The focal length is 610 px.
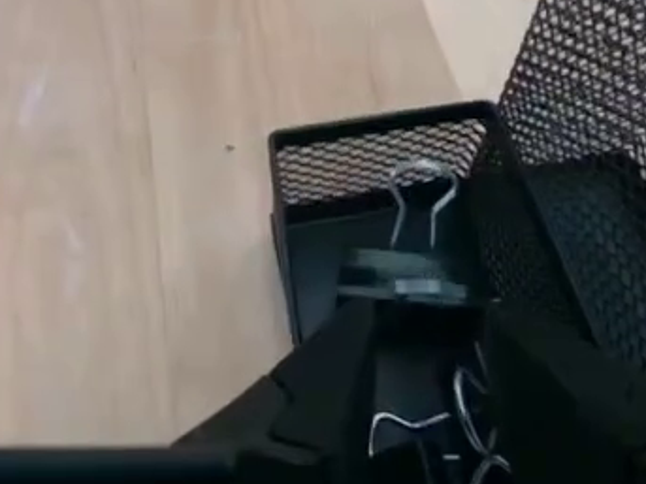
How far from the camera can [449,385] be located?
5.59 inches

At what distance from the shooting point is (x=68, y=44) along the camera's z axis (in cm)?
18.9

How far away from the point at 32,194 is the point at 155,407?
6.7 centimetres

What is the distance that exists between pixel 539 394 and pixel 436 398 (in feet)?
0.216

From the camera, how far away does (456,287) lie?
0.146m

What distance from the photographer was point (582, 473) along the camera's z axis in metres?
0.066

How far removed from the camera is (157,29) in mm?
193

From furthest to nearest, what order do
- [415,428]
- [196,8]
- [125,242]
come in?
[196,8] → [125,242] → [415,428]

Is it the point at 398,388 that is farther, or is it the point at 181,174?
the point at 181,174

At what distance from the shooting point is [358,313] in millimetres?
98

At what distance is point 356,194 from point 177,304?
0.051 metres

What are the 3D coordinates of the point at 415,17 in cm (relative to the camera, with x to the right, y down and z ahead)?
(3.1, -7.6, 20.2)

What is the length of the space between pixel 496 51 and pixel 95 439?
6.37 inches

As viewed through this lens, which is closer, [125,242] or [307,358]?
[307,358]

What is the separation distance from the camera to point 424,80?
0.622ft

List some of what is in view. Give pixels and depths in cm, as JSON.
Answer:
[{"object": "black binder clip", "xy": [403, 275], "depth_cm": 14.5}]

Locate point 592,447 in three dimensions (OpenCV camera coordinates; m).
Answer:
(0.028, 0.022, 0.063)

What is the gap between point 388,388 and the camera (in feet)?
0.463
